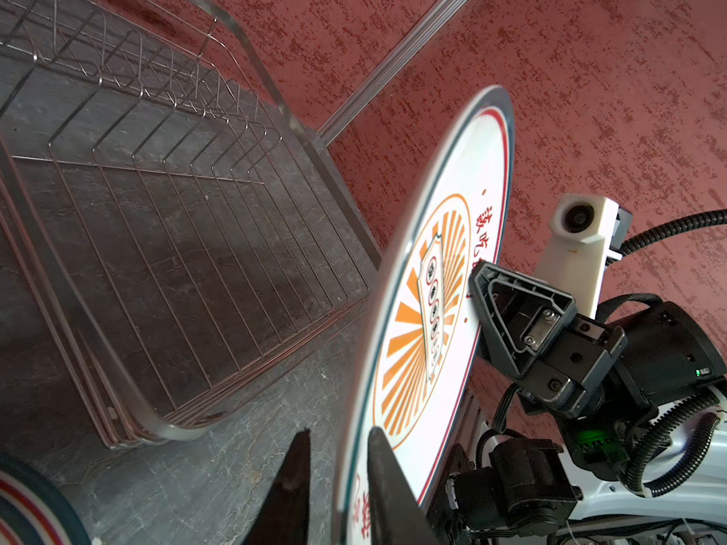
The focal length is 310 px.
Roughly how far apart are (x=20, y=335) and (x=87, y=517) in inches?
4.26

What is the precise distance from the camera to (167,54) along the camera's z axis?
1.427 ft

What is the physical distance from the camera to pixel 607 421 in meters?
0.281

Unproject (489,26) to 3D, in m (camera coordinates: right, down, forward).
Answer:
(0.273, -0.507, 0.693)

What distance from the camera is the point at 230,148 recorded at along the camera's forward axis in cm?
44.7

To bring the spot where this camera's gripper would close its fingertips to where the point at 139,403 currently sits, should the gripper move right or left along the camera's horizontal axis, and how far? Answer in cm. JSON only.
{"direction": "left", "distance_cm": 7.8}

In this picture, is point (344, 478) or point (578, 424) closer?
point (344, 478)

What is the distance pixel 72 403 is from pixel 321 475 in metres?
0.216

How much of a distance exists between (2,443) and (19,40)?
1.097 feet

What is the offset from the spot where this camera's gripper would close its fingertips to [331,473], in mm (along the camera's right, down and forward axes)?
(-25, 140, 215)

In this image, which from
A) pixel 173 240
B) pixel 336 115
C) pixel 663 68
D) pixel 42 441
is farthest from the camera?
pixel 336 115

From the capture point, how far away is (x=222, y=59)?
1.777 feet

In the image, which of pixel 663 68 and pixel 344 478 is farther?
pixel 663 68

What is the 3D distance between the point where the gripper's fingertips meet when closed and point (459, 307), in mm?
125

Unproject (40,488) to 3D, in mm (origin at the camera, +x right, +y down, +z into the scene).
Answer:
(-148, 93, 129)

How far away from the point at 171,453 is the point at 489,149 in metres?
0.263

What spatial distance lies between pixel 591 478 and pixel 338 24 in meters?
0.792

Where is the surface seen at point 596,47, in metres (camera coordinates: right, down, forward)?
(0.440, -0.400, 0.617)

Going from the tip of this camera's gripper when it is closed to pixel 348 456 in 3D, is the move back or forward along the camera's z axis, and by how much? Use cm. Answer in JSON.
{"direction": "back", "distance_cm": 2.4}

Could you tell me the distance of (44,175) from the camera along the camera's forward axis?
22.2 centimetres

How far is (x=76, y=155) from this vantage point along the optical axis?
0.820 feet

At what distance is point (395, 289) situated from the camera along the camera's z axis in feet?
0.231

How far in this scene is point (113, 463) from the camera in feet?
0.583

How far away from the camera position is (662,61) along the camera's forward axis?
1.904ft

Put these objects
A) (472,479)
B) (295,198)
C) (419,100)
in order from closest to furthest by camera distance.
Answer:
(472,479) → (295,198) → (419,100)

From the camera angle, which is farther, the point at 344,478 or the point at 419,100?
the point at 419,100

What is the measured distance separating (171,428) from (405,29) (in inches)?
34.05
